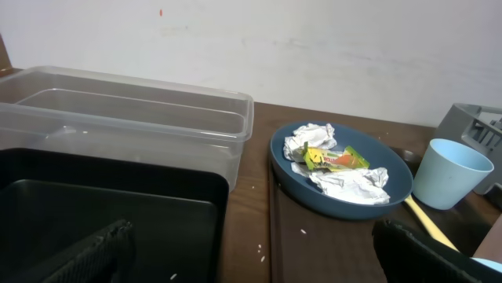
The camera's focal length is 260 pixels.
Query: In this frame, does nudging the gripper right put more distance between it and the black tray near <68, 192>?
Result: yes
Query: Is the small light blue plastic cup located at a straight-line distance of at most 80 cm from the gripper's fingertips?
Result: yes
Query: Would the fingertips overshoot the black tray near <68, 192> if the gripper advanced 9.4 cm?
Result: no
